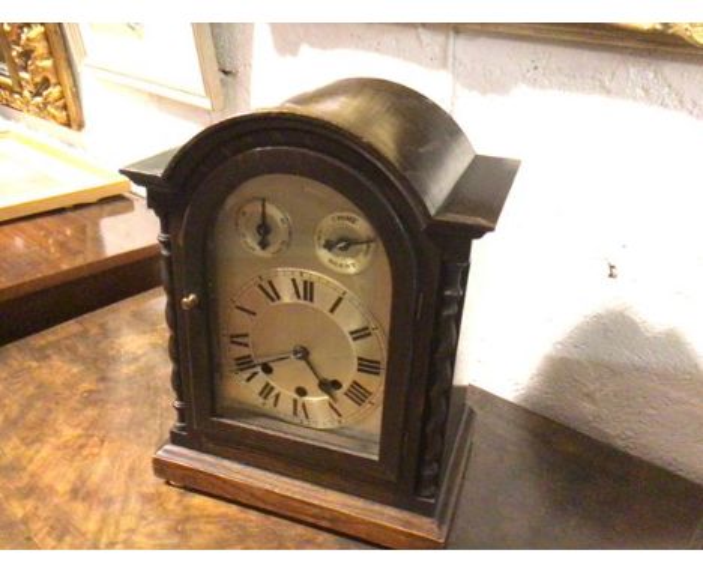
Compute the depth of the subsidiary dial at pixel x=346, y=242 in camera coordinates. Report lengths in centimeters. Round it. Estimated at 80 centimeters.
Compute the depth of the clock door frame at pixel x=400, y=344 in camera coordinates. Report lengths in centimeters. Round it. Estimated at 81 centimeters.
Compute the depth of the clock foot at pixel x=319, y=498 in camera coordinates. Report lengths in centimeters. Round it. Estimated at 88 centimeters.
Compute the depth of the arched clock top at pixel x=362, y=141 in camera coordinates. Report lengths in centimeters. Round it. Estimated at 74 centimeters.
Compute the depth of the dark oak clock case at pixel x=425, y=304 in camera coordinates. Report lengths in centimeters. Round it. Estimated at 79 centimeters.
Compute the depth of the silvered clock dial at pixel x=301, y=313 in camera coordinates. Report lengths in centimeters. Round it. Estimated at 86 centimeters.
